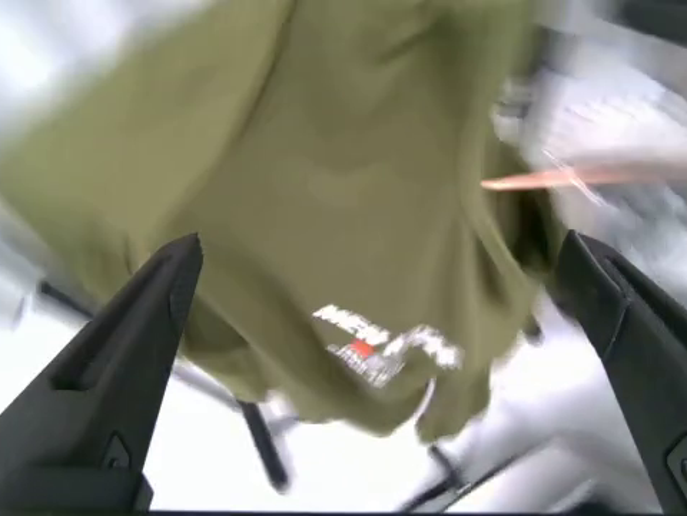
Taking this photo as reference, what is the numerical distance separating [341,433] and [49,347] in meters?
0.904

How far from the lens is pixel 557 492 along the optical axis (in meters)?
0.790

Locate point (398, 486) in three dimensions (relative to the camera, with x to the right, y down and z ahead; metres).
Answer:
(0.124, 0.521, 1.055)

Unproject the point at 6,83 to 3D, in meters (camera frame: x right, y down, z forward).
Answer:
(-0.726, -0.375, 0.986)

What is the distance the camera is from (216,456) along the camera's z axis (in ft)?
3.770

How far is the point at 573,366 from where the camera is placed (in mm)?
1128

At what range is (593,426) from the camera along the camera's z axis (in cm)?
105.9

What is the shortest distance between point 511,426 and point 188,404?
0.815 meters

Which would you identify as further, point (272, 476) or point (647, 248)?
point (272, 476)

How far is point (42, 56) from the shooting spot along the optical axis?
95.0 centimetres

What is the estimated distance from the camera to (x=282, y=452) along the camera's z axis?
3.708ft

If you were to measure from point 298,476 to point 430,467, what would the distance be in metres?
0.310

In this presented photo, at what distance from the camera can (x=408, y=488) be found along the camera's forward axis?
1050 millimetres

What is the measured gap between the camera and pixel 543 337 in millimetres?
1163

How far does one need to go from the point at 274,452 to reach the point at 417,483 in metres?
0.344

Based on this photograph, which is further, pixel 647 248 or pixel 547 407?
pixel 547 407

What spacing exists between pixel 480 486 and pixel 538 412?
1.141ft

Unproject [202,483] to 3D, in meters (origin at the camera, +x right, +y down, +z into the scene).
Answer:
(-0.346, 0.552, 1.125)

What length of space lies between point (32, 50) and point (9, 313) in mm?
857

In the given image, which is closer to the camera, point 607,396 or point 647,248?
point 647,248

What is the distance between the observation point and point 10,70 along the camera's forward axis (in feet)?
3.161
